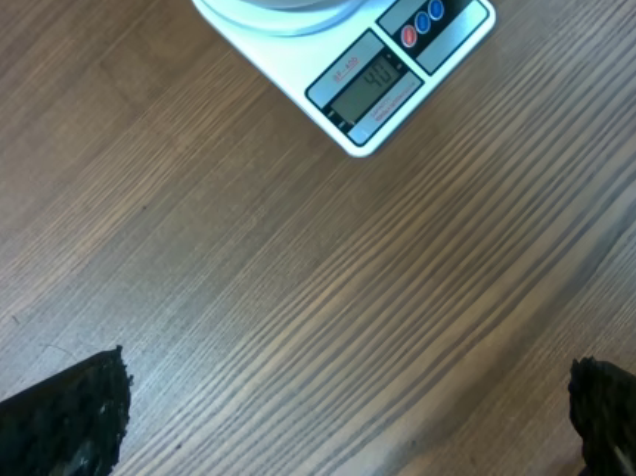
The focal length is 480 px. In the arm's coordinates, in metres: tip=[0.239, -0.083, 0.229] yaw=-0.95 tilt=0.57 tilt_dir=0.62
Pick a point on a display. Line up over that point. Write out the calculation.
Display: pixel (378, 78)
Where the gripper would land: (360, 300)
Error right in the image ≈ 0.012 m
Error up in the image ≈ 0.151 m
Image right, in the arm's axes = (cos(yaw), sin(yaw)) = (cos(-0.95), sin(-0.95)) = (0.582, -0.813)
Image up, in the arm's axes = (-sin(yaw), cos(yaw)) = (0.813, 0.582)
Move = error right * image right + error up * image up = 0.012 * (0.582, -0.813) + 0.151 * (0.813, 0.582) = (0.130, 0.078) m
Target = tip + move = (0.239, -0.083) + (0.130, 0.078) = (0.369, -0.005) m
Distance to move = sqrt(0.130^2 + 0.078^2) = 0.152 m
Lined up already (within 0.02 m)? 0.152 >= 0.02, so no
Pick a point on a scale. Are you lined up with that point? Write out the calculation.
Scale: pixel (357, 55)
Where the gripper would land: (360, 300)
Error right in the image ≈ -0.002 m
Error up in the image ≈ 0.167 m
Image right, in the arm's axes = (cos(yaw), sin(yaw)) = (cos(-0.95), sin(-0.95)) = (0.582, -0.813)
Image up, in the arm's axes = (-sin(yaw), cos(yaw)) = (0.813, 0.582)
Move = error right * image right + error up * image up = -0.002 * (0.582, -0.813) + 0.167 * (0.813, 0.582) = (0.135, 0.099) m
Target = tip + move = (0.239, -0.083) + (0.135, 0.099) = (0.374, 0.016) m
Distance to move = sqrt(0.135^2 + 0.099^2) = 0.167 m
Lined up (within 0.02 m)? 0.167 >= 0.02, so no
